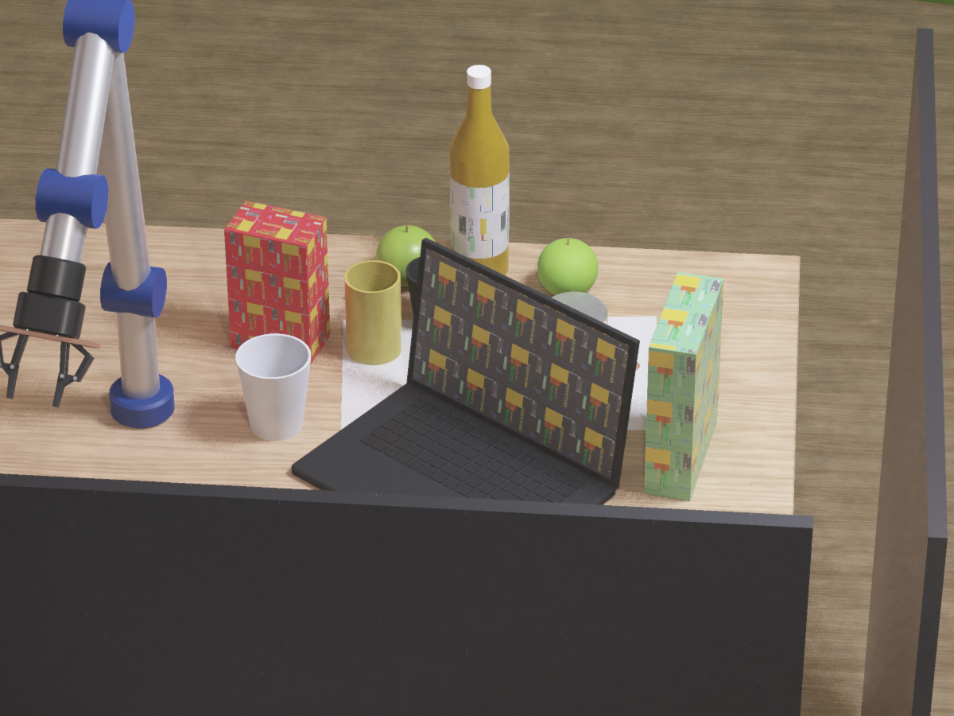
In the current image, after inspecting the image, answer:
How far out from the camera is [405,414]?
172.47 inches

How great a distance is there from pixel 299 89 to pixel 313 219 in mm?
2196

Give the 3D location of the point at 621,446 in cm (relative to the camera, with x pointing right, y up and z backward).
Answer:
(17.2, -10.6, -423.4)

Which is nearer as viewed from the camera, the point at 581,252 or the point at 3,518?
the point at 3,518

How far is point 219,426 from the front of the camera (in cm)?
438.2

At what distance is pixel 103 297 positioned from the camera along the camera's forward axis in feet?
14.03

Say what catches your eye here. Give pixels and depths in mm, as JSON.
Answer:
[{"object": "box", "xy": [683, 386], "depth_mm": 4162}, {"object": "mug", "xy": [373, 313], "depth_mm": 4432}]

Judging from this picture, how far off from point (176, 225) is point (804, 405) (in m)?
1.19

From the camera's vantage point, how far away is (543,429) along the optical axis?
4.31m

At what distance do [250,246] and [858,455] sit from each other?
1.61m

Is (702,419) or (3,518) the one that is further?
(702,419)

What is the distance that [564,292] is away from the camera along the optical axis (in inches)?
179.71

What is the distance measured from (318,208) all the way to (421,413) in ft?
6.34

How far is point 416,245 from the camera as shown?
457.2 centimetres

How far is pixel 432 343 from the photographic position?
438.0 cm

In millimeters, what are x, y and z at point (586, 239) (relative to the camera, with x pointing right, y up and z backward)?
(190, 207, -6195)

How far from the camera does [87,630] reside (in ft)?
12.60
